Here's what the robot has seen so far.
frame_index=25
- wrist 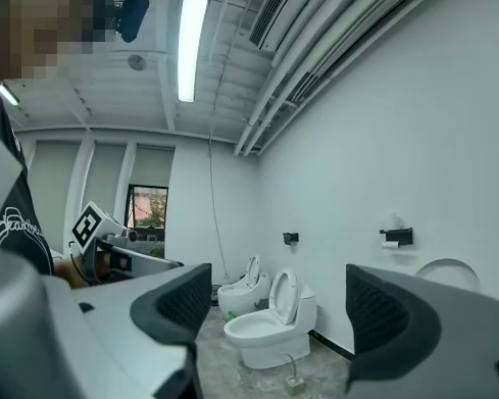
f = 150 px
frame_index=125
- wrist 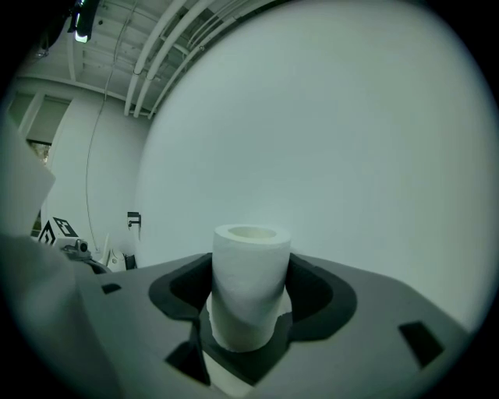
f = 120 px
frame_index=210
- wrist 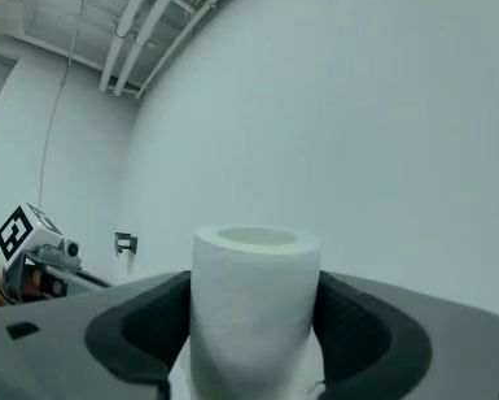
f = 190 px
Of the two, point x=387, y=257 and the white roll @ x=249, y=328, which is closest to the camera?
the white roll @ x=249, y=328

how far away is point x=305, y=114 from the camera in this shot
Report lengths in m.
approx. 0.38 meters

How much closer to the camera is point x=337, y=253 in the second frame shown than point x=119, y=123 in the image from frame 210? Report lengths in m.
1.83 meters

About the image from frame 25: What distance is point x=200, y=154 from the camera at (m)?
approx. 2.72 meters

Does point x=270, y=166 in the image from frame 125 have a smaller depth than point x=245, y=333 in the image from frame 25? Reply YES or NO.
YES

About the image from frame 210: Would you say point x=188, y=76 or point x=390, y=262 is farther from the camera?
point x=188, y=76

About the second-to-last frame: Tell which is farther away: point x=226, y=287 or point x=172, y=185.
point x=172, y=185

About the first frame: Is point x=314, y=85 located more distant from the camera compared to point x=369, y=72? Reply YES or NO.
YES

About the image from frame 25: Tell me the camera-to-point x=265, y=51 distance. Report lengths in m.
approx. 1.24 meters

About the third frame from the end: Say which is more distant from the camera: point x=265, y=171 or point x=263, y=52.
point x=265, y=171

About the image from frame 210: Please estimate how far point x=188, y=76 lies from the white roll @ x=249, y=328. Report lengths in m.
approx. 1.23 meters

